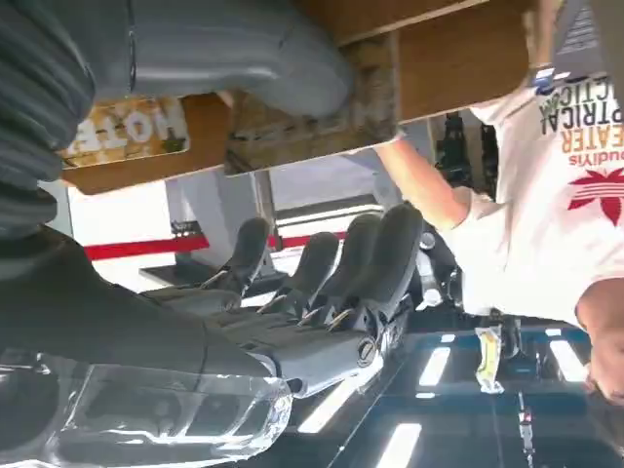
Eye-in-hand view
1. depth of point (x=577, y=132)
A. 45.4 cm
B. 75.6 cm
B.
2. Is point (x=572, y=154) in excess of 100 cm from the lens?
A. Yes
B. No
B.
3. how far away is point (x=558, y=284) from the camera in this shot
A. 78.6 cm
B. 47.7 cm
A.
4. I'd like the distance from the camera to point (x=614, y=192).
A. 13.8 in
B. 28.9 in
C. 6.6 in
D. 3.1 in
B.
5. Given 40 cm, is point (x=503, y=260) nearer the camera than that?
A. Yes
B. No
B.
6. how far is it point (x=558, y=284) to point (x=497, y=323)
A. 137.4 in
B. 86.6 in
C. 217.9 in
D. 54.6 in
D.
